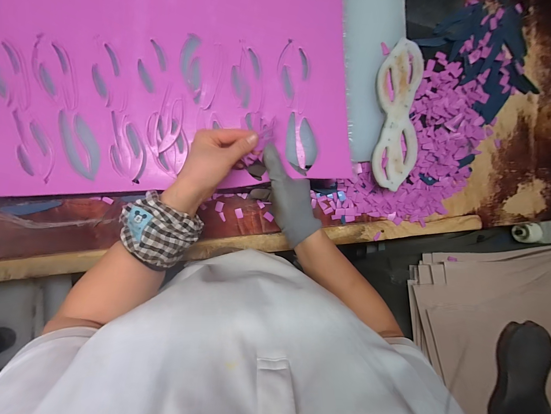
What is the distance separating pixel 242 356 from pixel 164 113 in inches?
13.65

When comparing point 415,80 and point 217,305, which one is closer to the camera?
point 217,305

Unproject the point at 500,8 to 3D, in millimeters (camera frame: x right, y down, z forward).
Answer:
(386, -340, 412)

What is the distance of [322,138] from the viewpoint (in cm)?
37.2

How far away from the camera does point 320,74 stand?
37.6cm

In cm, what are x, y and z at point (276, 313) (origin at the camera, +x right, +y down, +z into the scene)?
(0.1, 10.3, 23.2)

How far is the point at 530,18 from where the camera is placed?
42.1 cm

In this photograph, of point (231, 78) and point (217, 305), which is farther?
point (231, 78)

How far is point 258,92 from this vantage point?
0.37 metres

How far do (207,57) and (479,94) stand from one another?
0.47 m

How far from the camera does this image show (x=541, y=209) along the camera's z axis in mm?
453

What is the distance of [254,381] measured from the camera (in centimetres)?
18.3

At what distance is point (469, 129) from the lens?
426 mm

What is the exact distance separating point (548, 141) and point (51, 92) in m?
0.85

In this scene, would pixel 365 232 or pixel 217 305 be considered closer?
pixel 217 305

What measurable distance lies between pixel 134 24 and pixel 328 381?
1.675 ft

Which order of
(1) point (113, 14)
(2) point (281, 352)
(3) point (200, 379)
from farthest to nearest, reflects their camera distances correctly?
(1) point (113, 14) → (2) point (281, 352) → (3) point (200, 379)

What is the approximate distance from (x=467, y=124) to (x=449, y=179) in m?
0.10

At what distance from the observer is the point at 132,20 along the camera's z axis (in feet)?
1.17

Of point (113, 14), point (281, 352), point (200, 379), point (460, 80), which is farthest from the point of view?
point (460, 80)

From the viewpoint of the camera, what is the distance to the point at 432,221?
0.45m

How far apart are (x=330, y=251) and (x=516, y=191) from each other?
0.40 m

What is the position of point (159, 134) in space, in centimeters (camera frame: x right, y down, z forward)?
(-17.8, -11.2, 36.9)
